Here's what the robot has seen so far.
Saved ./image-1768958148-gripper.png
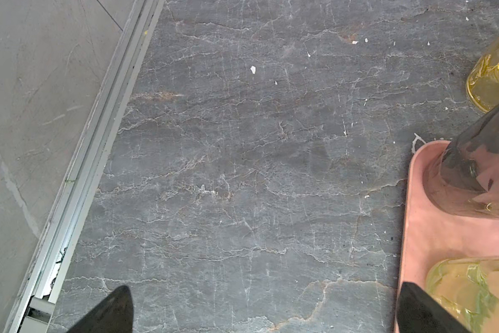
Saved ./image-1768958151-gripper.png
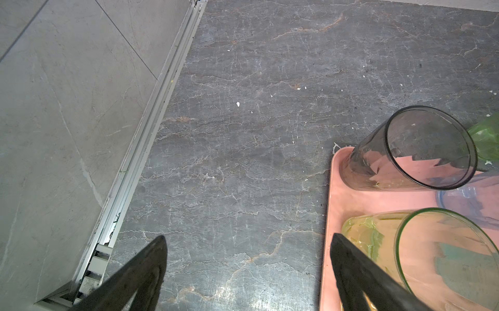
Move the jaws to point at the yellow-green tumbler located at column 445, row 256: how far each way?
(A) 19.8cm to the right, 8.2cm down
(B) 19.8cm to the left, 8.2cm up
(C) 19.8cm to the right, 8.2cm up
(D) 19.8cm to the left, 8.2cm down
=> (A)
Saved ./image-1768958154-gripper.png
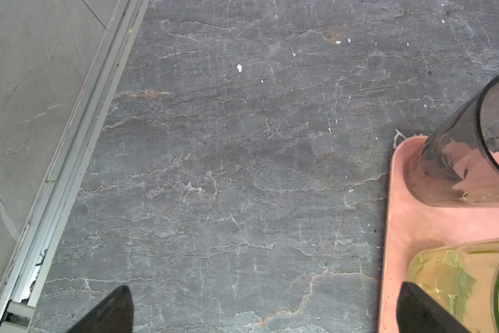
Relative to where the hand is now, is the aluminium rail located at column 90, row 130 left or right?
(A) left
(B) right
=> (A)
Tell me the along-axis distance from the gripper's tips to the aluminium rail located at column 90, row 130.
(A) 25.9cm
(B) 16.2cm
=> (A)
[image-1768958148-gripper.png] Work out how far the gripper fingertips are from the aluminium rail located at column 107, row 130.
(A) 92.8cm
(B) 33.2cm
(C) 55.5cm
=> (B)
